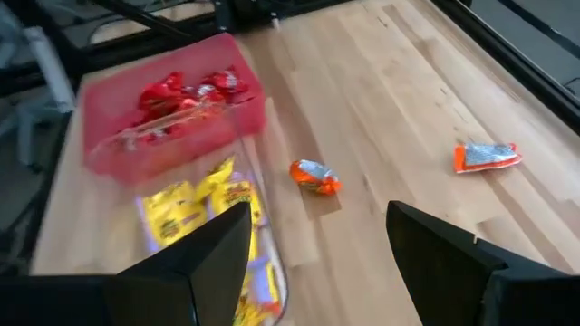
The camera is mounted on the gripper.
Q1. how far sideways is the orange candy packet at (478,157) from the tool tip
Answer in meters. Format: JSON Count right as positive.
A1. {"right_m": 0.208}

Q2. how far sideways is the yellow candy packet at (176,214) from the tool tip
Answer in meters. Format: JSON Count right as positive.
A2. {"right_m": -0.162}

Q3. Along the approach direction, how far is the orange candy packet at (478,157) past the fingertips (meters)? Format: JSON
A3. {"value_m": 0.236}

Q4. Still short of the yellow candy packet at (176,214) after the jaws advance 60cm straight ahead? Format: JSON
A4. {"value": false}

